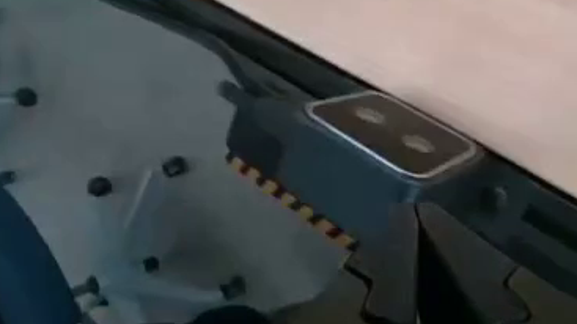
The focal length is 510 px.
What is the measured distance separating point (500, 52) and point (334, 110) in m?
0.059

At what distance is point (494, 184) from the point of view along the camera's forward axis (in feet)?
0.518

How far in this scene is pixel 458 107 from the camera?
0.545 ft

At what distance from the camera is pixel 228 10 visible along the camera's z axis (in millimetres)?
226

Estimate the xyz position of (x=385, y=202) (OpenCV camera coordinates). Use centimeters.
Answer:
(2.5, 1.0, 12.8)

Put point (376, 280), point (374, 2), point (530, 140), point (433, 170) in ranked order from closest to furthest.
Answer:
point (376, 280), point (433, 170), point (530, 140), point (374, 2)

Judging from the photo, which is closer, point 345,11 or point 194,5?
point 345,11

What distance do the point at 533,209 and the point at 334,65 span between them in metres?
0.091

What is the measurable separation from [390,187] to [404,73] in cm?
6.5

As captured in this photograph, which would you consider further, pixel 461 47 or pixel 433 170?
pixel 461 47

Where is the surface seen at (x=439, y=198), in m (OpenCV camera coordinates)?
(0.041, 0.010, 0.133)

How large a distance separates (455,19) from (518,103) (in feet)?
0.115

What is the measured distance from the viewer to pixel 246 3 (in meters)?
0.218

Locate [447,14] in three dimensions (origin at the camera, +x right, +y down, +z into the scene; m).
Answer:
(0.053, -0.050, 0.164)

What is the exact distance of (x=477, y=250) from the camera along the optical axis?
0.077 m

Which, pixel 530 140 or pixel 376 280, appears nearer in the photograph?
pixel 376 280

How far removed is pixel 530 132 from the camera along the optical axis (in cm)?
15.2

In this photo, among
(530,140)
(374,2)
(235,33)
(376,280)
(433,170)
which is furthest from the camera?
(235,33)

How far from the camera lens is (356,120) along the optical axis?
0.479 ft

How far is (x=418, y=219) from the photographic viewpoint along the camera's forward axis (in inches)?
3.63

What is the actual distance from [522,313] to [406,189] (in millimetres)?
68

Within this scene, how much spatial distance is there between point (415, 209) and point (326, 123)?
48 mm

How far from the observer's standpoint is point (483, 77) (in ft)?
0.523
